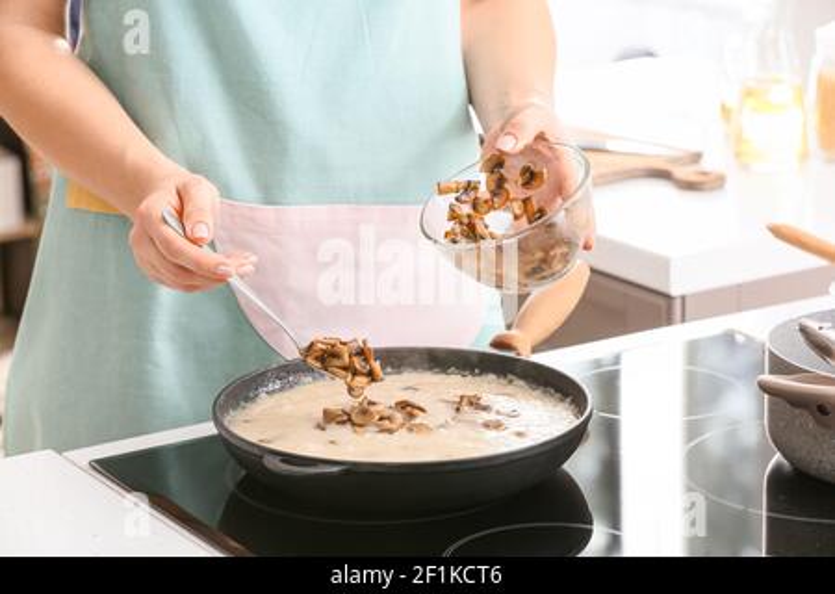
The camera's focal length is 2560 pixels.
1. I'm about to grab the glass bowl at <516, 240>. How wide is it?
about 12 cm
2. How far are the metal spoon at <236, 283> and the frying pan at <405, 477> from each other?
about 31 cm
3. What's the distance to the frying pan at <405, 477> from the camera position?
about 175 cm
